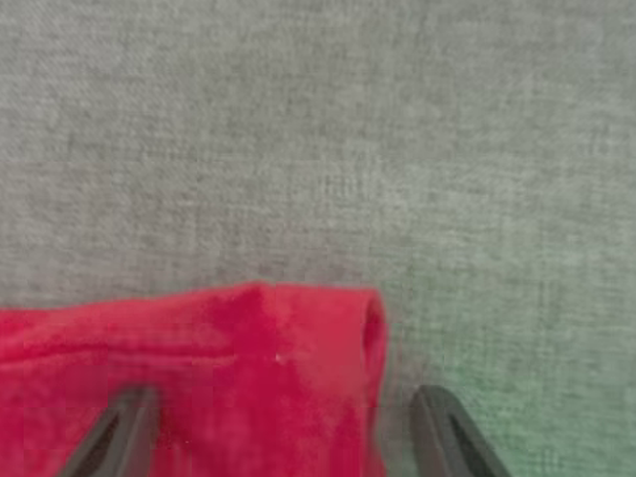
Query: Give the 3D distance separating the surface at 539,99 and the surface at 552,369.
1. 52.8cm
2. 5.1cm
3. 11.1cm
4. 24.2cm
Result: 2
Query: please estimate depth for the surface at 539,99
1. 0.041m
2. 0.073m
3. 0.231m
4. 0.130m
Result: 4
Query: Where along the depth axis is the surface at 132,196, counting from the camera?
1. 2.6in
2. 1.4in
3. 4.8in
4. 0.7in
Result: 3
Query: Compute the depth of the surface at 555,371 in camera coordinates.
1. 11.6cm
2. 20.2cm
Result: 1
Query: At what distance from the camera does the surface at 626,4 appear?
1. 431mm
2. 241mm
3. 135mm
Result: 3
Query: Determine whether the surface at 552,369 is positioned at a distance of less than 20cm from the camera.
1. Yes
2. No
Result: 1
